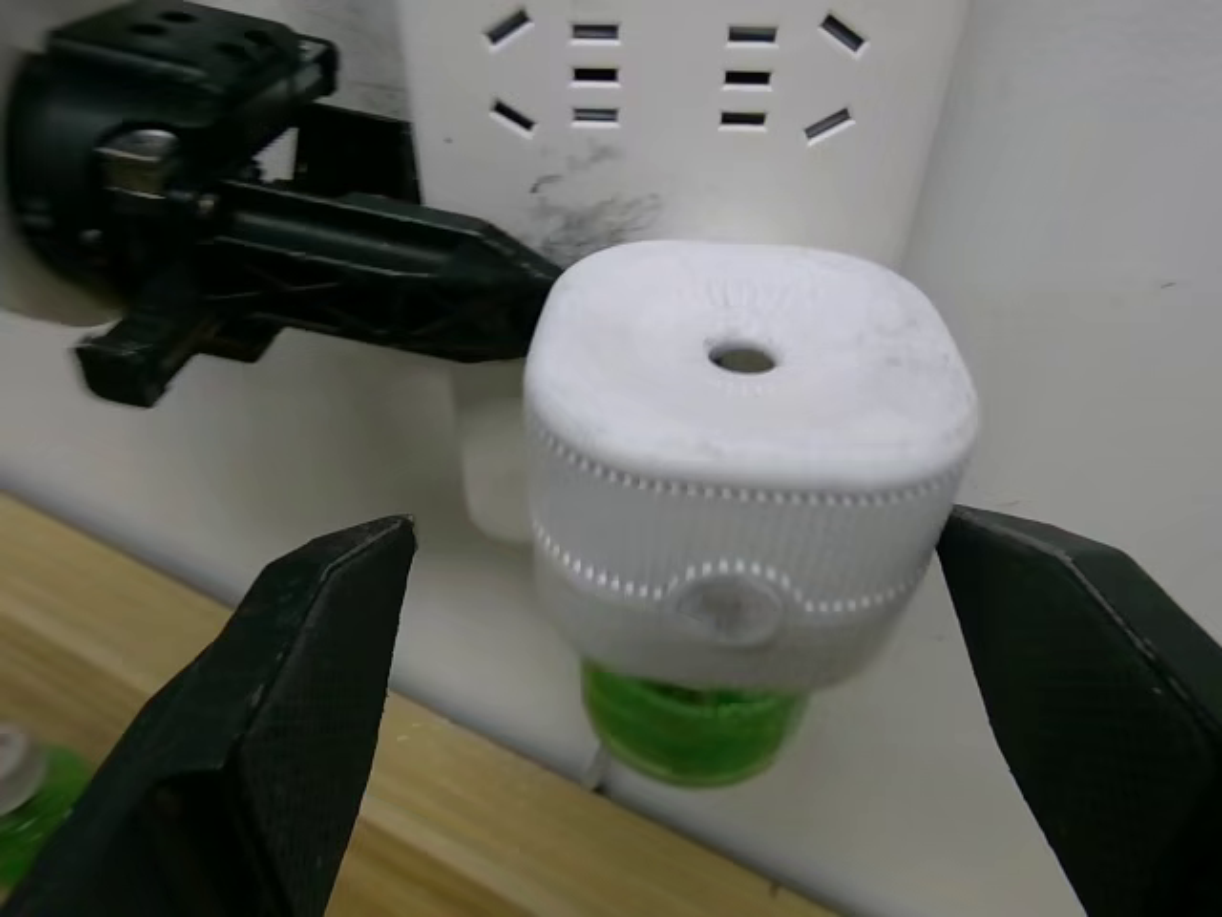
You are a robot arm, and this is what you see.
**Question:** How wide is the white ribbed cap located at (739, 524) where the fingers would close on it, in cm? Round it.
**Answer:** I'd say 5 centimeters.

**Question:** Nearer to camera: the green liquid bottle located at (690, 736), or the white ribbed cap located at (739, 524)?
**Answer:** The white ribbed cap is in front.

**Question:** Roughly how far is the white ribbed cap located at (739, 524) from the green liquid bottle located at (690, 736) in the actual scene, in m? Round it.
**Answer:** ~0.05 meters

